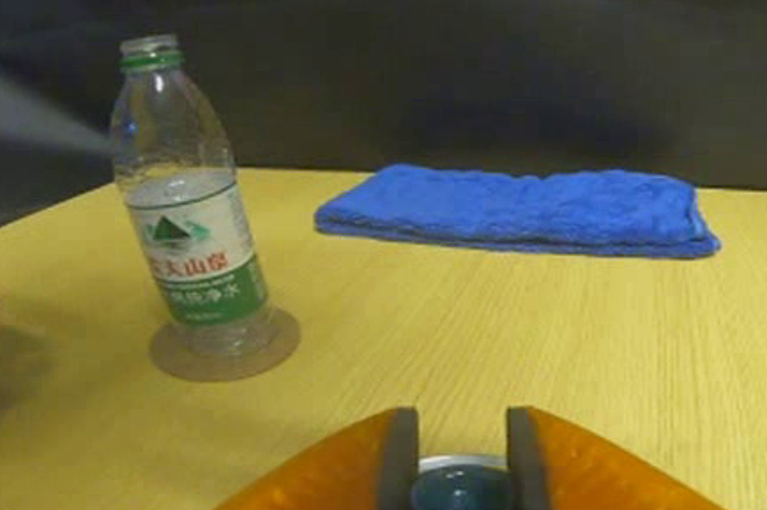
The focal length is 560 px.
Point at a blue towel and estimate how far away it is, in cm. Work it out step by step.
Pixel: (591, 212)
Edges: (326, 203), (700, 216)
Size in the image = sqrt((700 - 326)^2 + (216 - 203)^2) = 374 px
Physical size: about 36.4 cm
Depth = focal length * physical size / size in the image = 560 * 36.4 / 374 = 54.5 cm
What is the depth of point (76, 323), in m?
0.365
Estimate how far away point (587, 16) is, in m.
0.520
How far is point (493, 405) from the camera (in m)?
0.290
